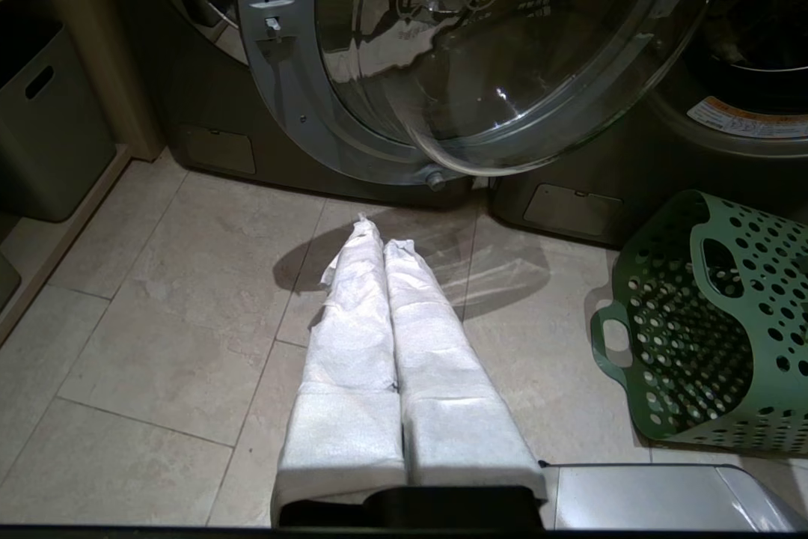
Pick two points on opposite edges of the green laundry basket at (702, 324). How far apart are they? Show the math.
Physical size ≈ 41.1 cm
Edge pixels: (702, 193), (702, 443)
Size in the image = 443 − 193 = 250 px
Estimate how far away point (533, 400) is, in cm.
89.5
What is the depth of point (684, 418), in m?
0.834
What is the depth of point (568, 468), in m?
0.805
